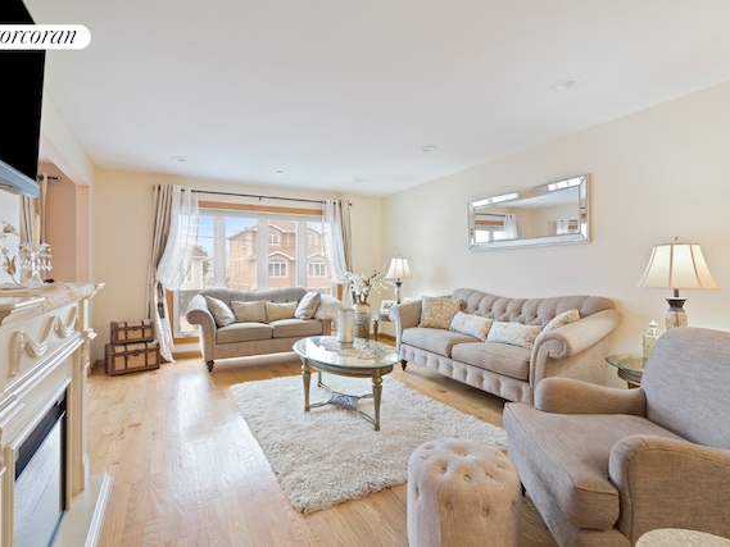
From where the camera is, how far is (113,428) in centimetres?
276

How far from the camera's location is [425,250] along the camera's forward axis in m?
5.54

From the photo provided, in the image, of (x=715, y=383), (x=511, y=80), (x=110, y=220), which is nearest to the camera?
(x=715, y=383)

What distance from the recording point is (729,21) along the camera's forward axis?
1933 millimetres

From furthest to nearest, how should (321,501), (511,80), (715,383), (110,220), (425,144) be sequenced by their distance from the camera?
(110,220)
(425,144)
(511,80)
(321,501)
(715,383)

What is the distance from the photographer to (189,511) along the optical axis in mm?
1836

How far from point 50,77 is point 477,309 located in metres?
4.17

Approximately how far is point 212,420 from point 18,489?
1755 millimetres

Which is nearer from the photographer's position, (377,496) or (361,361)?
(377,496)

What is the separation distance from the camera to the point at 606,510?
48.0 inches

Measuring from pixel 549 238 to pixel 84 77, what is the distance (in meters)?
4.04

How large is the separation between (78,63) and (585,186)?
156 inches

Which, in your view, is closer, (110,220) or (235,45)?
(235,45)

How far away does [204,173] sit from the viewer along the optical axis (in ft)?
16.0

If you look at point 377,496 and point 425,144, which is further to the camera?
point 425,144

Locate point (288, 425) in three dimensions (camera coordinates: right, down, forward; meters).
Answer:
(-0.57, 1.13, 2.75)

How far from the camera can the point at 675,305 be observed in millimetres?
2527

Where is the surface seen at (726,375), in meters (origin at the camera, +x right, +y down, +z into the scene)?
(1.43, 0.41, 1.48)

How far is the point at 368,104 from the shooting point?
288cm

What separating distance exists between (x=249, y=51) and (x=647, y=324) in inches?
138

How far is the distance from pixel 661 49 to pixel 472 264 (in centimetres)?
280

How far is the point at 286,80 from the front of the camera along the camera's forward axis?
249cm

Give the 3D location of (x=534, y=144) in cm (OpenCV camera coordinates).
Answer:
(174, -133, 383)
